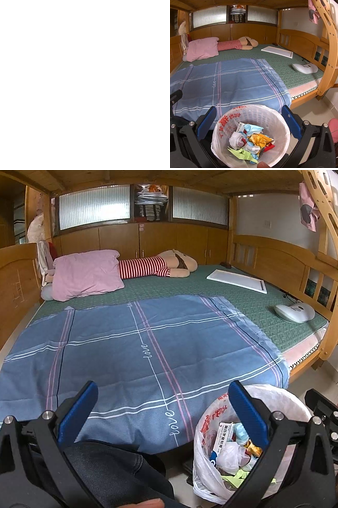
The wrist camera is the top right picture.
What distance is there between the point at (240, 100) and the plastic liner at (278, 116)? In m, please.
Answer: That's roughly 0.215 m.
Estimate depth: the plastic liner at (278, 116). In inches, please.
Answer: About 11.2 in.
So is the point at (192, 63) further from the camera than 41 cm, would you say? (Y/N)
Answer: Y
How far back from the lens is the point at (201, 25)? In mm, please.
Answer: It's 990 mm away.
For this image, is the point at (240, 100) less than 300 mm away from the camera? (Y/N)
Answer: N
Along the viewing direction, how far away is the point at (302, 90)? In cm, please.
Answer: 51.6 cm, roughly.
